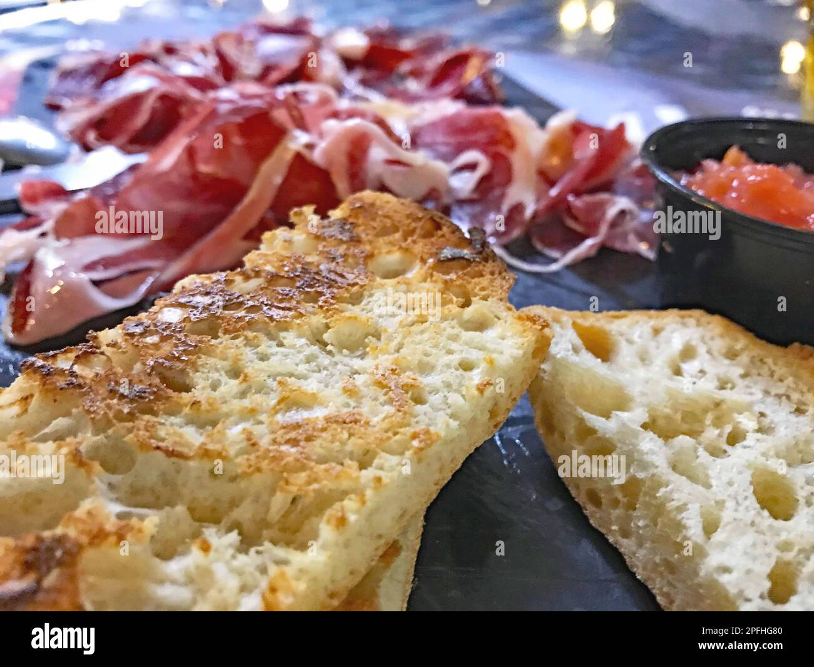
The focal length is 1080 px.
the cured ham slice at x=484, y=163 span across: 3.5 cm
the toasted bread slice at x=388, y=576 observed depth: 23.0 cm
